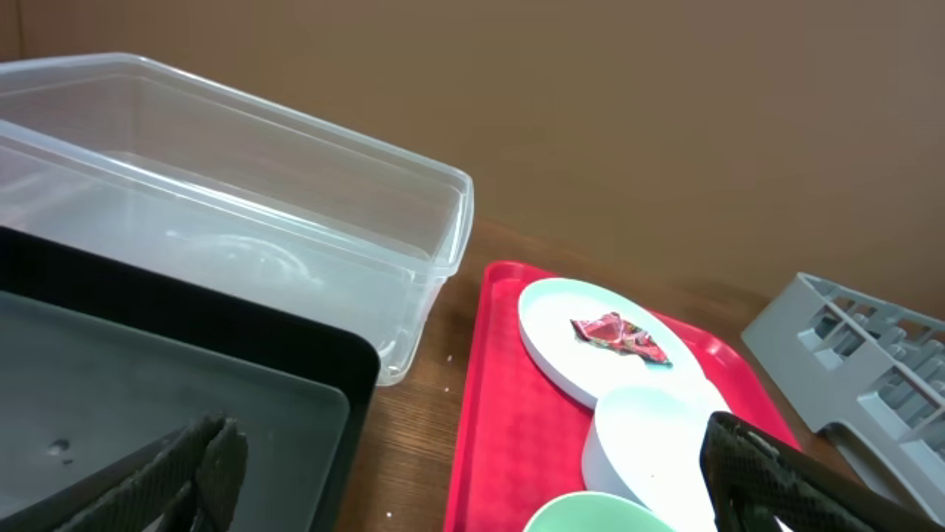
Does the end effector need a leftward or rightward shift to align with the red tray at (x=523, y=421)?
right
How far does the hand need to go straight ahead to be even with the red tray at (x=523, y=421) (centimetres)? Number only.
18.4
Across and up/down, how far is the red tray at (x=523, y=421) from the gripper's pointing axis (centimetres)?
3.5 right and 17.3 down
